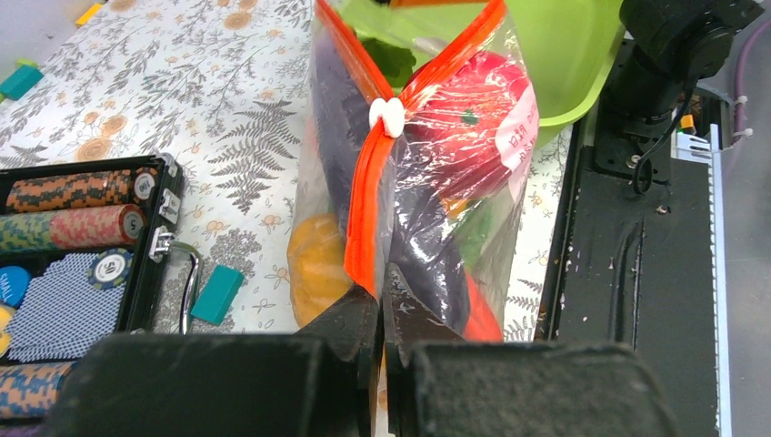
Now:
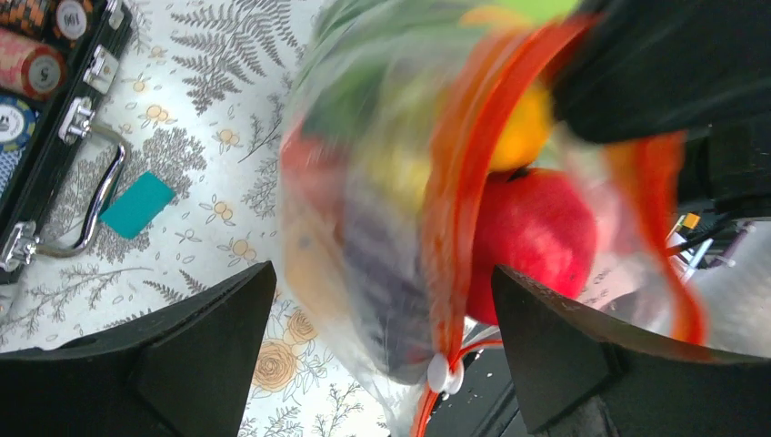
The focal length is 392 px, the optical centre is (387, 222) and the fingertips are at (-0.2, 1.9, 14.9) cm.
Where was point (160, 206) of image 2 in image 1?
[234, 290]
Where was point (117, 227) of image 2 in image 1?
[206, 317]
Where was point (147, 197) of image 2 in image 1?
[222, 287]
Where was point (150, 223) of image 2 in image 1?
[230, 306]
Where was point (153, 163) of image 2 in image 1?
[221, 261]
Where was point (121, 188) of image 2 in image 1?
[201, 289]
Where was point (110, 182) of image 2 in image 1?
[192, 285]
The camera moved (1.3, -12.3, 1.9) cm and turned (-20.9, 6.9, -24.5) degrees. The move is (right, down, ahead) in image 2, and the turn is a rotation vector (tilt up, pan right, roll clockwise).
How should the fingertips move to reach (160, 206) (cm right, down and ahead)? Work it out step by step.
Same point in image 1: (234, 290)
Lens distortion: small
Corrected for the turn = (234, 290) rotated by (20.9, -6.9, 24.5) degrees = (187, 61)
Disparity in y = 61 - 206 = -145 px
Pixels from centre = 61 - 222 = -161 px
Depth = (focal length · move down - pixels from centre · move ahead) / disparity = (392 · (-12.3) - (-161) · 1.9) / (-145) = (-4821.6 - (-305.9)) / (-145) = -4515.7 / (-145) = 31.1 cm
Right of the camera ≈ -18.2 cm
Down from the camera ≈ -1.3 cm
Offset = (right, down, depth) - fingertips = (-18.2, -1.3, 31.1) - (-0.2, 1.9, 14.9) = (-18.0, -3.2, 16.2) cm
Between the fingers? no
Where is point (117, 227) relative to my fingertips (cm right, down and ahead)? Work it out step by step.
Same point in image 1: (206, 317)
Lens distortion: small
Corrected for the turn = (206, 317) rotated by (20.9, -6.9, 24.5) degrees = (148, 76)
Disparity in y = 76 - 227 = -151 px
Pixels from centre = 76 - 222 = -146 px
Depth = (focal length · move down - pixels from centre · move ahead) / disparity = (392 · (-12.3) - (-146) · 1.9) / (-151) = (-4821.6 - (-277.4)) / (-151) = -4544.2 / (-151) = 30.1 cm
Right of the camera ≈ -21.0 cm
Down from the camera ≈ 0.4 cm
Offset = (right, down, depth) - fingertips = (-21.0, 0.4, 30.1) - (-0.2, 1.9, 14.9) = (-20.8, -1.5, 15.2) cm
Between the fingers? no
